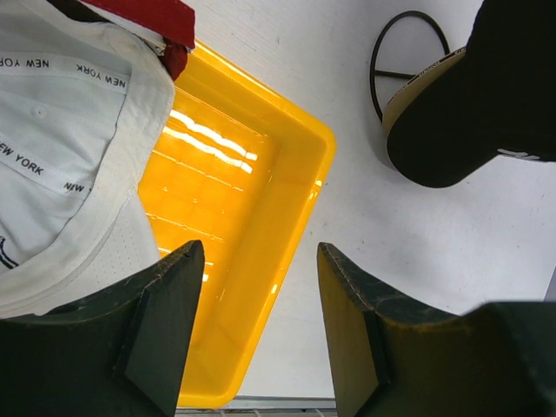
[request] Would a rightward swipe starting at the white hat at x=61, y=138, as seen by the camera, head toward the dark red hat at x=152, y=16?
[reply] yes
[request] If the arm must approach the dark red hat at x=152, y=16 from the side without crossing over the black hat at x=486, y=95 in the image, should it come from the left or right?
[reply] left
[request] If this photo were flipped horizontally, which side would the white hat at x=61, y=138 be on, right or left?
[reply] right
